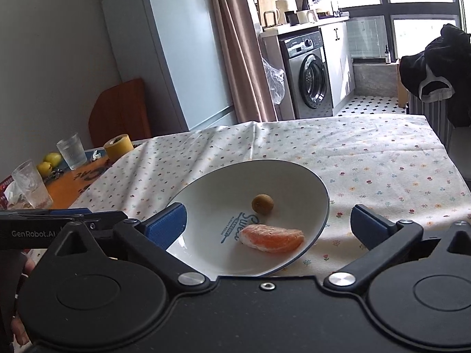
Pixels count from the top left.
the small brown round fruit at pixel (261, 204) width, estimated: 2.7 cm
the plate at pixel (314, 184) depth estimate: 30.2 cm
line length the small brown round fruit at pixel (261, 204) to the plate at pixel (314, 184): 7.0 cm
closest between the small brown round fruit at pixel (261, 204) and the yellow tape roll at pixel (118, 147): The small brown round fruit
